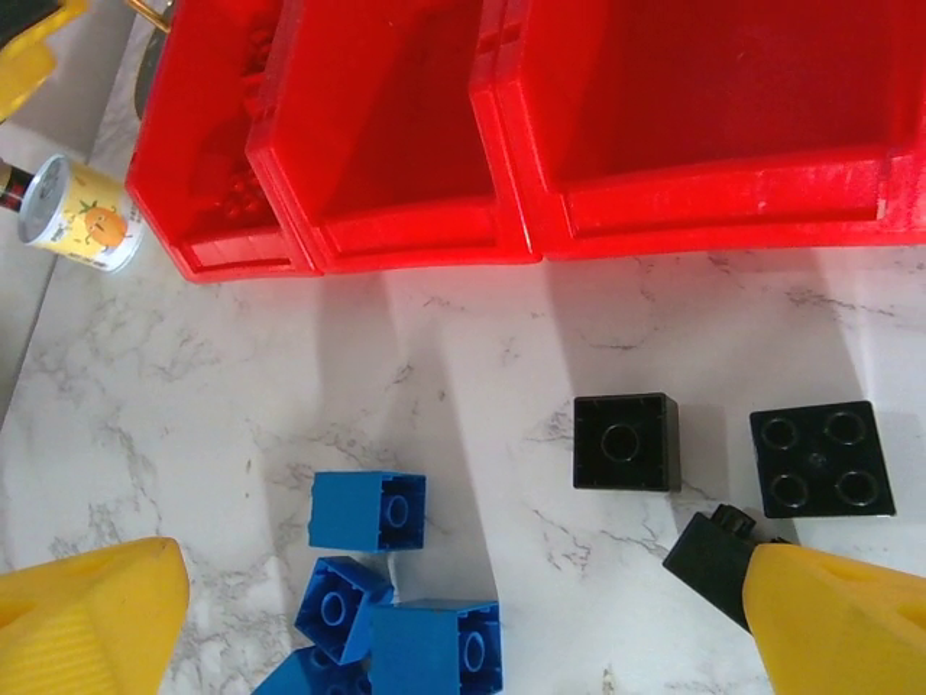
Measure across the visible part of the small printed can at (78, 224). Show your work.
True size ≈ 6.8 cm
Endpoints: (65, 255), (102, 175)
Size in pixels = √((102 − 65)² + (255 − 175)²) = 88 px
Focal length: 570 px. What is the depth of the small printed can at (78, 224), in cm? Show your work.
Distance from the camera = focal length × true size / size in pixels = 570 × 6.8 / 88 = 44.0 cm
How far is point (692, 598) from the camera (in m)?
0.187
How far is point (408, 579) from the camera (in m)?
0.248
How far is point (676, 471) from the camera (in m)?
0.189
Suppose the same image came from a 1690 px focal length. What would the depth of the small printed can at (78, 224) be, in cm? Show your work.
Distance from the camera = focal length × true size / size in pixels = 1690 × 6.8 / 88 = 130.6 cm
